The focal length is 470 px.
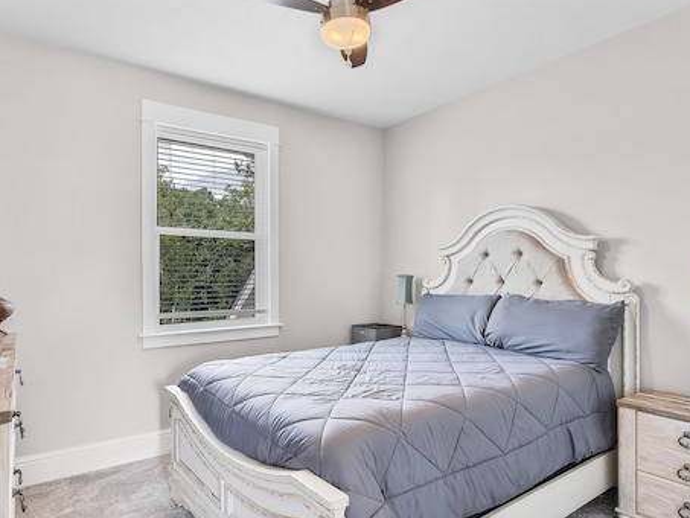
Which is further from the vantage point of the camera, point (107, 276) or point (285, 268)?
point (285, 268)

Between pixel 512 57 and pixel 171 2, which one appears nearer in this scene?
pixel 171 2

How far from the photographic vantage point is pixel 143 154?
123 inches

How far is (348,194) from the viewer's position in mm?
4191

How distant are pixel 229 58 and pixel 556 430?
2781 mm

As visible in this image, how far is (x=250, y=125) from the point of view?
3.57 m

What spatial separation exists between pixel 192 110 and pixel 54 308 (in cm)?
160

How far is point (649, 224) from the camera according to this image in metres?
2.62

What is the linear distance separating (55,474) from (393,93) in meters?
3.40

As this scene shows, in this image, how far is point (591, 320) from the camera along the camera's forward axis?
8.26 feet

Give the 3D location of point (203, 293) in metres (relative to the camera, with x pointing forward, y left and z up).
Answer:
(3.41, 1.05, -0.26)

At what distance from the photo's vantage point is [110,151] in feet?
9.86

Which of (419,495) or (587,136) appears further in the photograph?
(587,136)

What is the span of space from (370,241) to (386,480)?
303 cm

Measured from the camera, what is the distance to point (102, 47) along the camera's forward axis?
286 cm

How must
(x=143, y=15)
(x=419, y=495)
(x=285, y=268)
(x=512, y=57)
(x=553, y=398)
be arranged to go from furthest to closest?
(x=285, y=268) > (x=512, y=57) > (x=143, y=15) > (x=553, y=398) > (x=419, y=495)

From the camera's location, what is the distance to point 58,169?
2827 mm

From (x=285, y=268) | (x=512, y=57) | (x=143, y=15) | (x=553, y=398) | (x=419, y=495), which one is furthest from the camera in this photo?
(x=285, y=268)

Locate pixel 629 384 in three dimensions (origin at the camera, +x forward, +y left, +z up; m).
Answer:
(2.56, -1.58, -0.70)

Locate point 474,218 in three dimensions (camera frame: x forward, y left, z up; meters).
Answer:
(3.58, -0.98, 0.30)

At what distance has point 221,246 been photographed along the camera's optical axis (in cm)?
352

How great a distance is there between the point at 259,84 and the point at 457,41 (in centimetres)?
138

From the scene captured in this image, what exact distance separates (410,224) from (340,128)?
104cm
